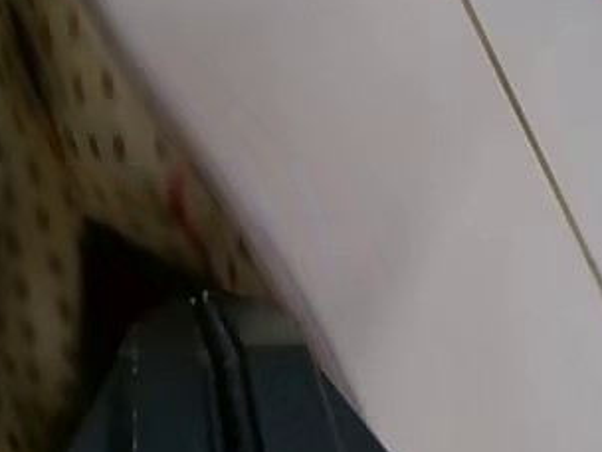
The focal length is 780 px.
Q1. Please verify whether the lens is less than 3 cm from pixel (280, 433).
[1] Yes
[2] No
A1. 2

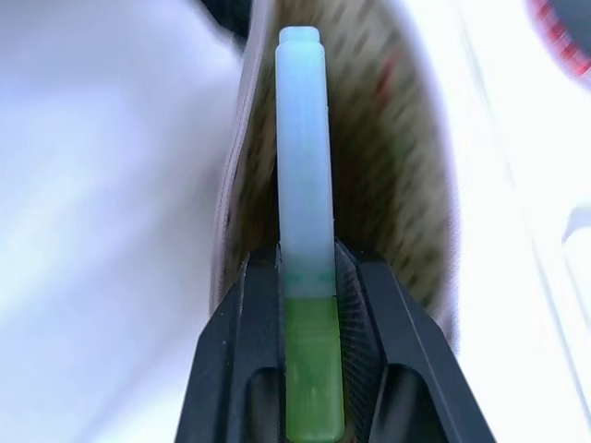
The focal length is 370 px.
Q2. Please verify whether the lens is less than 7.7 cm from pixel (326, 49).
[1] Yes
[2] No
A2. 2

